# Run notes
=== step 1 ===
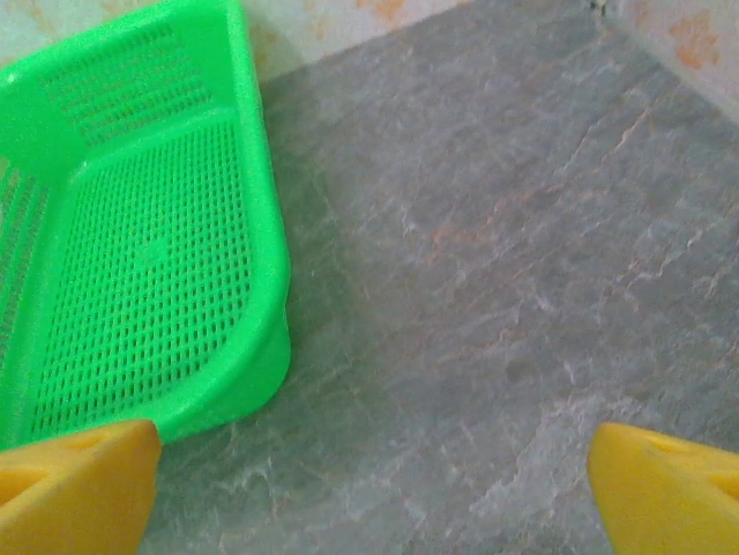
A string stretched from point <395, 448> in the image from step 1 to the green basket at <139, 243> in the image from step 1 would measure 26.2 centimetres.
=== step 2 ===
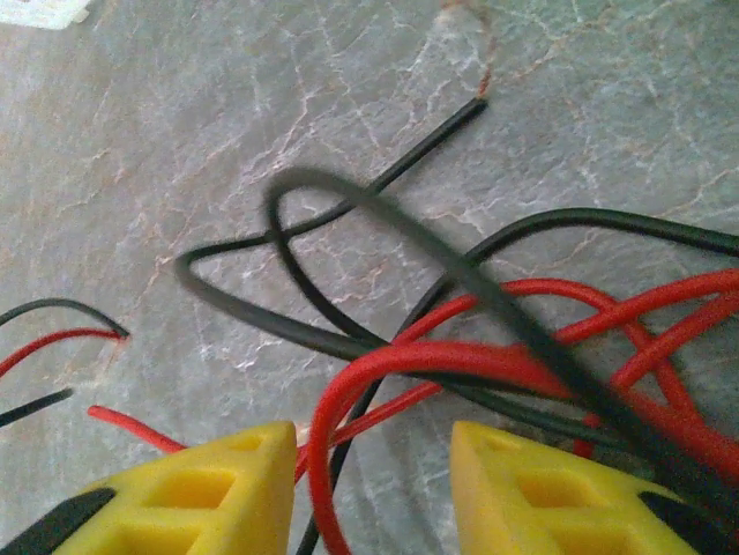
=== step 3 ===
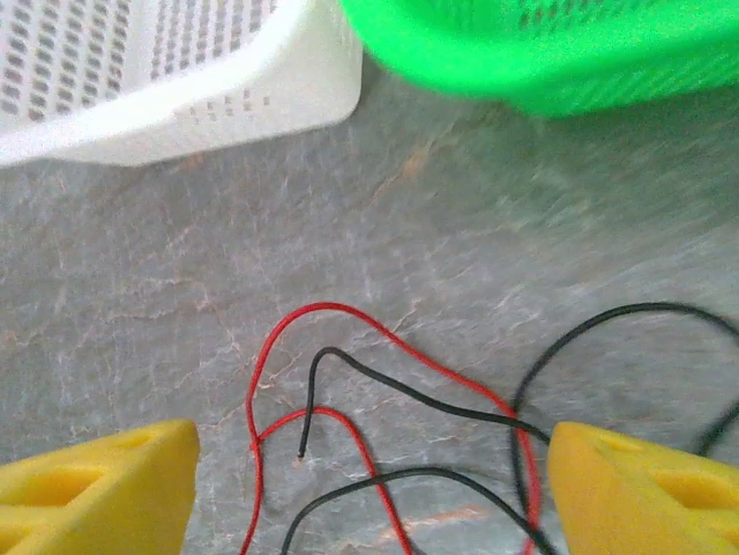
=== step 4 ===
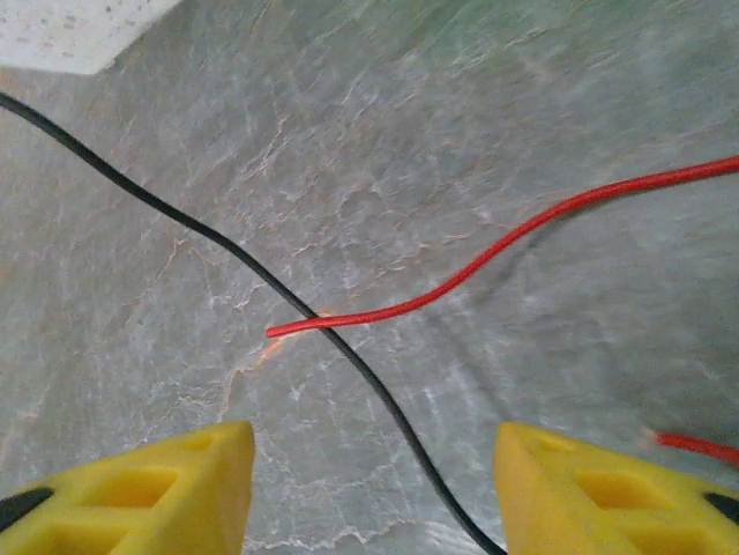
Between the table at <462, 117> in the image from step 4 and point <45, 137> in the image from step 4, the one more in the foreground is the table at <462, 117> in the image from step 4.
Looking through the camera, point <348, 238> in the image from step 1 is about 31.8 centimetres away.
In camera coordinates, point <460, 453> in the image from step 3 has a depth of 20.3 centimetres.
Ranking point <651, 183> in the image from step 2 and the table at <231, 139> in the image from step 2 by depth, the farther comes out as the table at <231, 139> in the image from step 2.
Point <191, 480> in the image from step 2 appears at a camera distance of 7.1 centimetres.
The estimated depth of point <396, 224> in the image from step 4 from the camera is 17.0 centimetres.
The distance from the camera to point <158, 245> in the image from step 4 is 28.3 centimetres.
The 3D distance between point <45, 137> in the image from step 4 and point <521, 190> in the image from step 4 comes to 49.1 centimetres.
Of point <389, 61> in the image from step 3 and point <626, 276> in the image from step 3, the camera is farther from point <626, 276> in the image from step 3.
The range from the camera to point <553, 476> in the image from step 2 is 7.1 centimetres.
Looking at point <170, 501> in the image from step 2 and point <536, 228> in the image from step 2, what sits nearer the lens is point <170, 501> in the image from step 2.
